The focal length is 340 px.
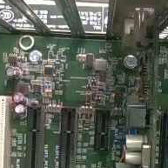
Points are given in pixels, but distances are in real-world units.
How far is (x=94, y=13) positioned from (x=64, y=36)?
2.42 inches

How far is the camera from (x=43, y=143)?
8.37 inches

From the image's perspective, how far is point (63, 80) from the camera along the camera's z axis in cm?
21.4

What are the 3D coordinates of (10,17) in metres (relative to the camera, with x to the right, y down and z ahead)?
(-0.035, -0.032, 0.172)

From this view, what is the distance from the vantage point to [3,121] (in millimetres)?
203

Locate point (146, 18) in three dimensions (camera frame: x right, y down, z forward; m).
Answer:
(0.026, -0.027, 0.142)

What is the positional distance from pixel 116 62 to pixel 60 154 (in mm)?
67

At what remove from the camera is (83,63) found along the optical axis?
0.701ft

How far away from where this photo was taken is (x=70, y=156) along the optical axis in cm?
21.2

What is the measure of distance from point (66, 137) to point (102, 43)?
0.06m

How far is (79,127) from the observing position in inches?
8.38

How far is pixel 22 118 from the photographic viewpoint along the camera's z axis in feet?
0.70

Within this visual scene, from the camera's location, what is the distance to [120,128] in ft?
0.69

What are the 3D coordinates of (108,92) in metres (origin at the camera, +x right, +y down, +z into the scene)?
(0.015, 0.006, 0.212)

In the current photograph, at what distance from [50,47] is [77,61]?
0.02 metres

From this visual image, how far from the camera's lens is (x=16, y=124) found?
0.21 metres
